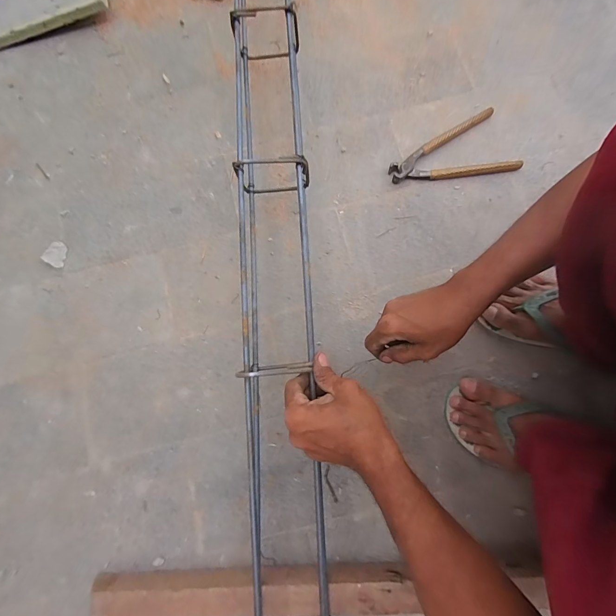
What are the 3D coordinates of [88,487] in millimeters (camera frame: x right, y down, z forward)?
(-313, 256, 500)

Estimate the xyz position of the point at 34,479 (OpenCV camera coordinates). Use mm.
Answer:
(-394, 248, 506)

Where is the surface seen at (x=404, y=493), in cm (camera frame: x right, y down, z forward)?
(8.7, 16.6, 30.2)

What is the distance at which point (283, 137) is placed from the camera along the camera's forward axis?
0.589m

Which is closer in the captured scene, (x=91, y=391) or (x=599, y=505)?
(x=599, y=505)

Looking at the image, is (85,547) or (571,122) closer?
(85,547)

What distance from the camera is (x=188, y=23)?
64.6 cm

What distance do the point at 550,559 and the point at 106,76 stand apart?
0.896 m

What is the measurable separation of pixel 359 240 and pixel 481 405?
30.4 centimetres

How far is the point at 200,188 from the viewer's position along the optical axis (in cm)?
58.3

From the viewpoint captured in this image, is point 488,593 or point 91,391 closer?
point 488,593

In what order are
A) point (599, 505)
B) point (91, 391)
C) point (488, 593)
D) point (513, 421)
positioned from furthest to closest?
point (91, 391) > point (513, 421) > point (488, 593) > point (599, 505)

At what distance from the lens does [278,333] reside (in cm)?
52.8

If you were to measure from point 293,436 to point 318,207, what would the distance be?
0.371 m

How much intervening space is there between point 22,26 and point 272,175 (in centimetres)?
57.3

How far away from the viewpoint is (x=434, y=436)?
483 millimetres

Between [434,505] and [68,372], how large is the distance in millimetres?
541

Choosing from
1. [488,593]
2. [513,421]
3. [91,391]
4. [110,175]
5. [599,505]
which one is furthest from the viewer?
[110,175]

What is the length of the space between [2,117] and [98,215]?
291mm

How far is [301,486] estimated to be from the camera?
0.481m

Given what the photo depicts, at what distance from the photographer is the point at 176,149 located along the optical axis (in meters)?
0.600

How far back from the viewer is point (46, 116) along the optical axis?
0.625 metres

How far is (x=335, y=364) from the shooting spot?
513 mm
